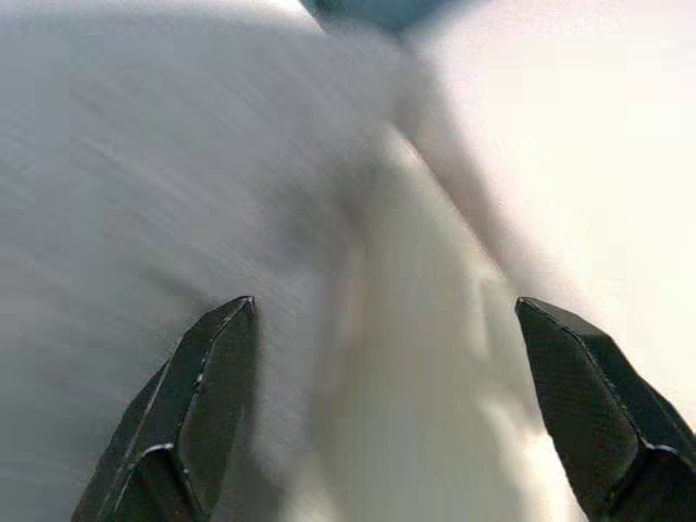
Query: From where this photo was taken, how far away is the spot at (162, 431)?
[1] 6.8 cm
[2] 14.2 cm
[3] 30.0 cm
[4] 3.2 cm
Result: [1] 6.8 cm
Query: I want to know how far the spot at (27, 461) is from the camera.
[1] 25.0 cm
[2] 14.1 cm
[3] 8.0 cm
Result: [3] 8.0 cm
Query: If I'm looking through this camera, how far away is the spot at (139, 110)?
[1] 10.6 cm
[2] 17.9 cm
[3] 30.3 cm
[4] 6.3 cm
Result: [1] 10.6 cm
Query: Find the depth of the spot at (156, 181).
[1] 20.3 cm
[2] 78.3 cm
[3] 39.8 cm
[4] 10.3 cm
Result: [4] 10.3 cm
